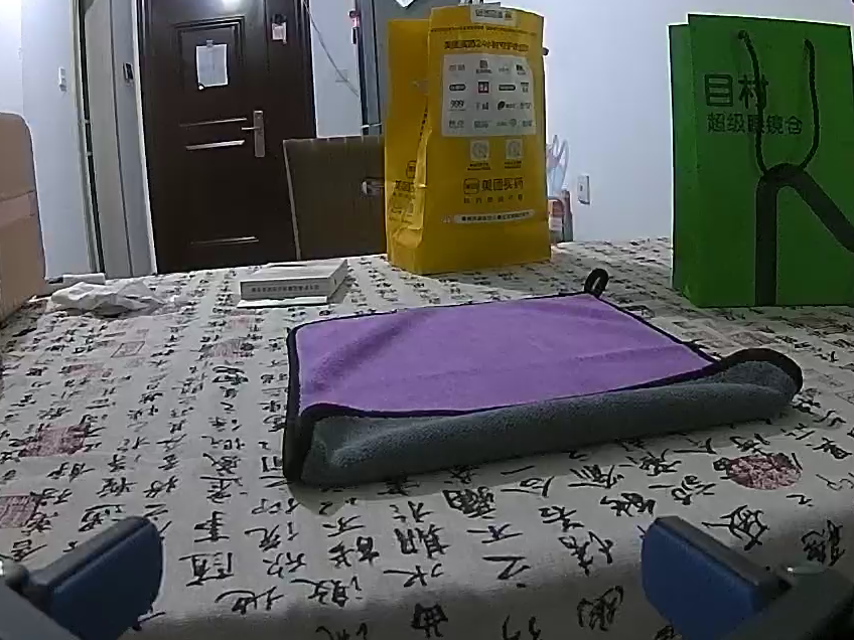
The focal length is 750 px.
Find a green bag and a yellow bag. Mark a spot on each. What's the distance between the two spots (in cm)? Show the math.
Green bag: pixel (762, 93), depth ≈ 60.9 cm
Yellow bag: pixel (466, 165), depth ≈ 84.1 cm
Gap across the image ≈ 25.9 cm
Depth gap = 84.1 - 60.9 = 23.2 cm
Total distance = √(gap across the image² + depth gap²) = √(25.9² + 23.2²) = 34.8 cm
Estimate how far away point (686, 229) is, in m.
0.69
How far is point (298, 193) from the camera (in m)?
1.56
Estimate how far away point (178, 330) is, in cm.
68.2
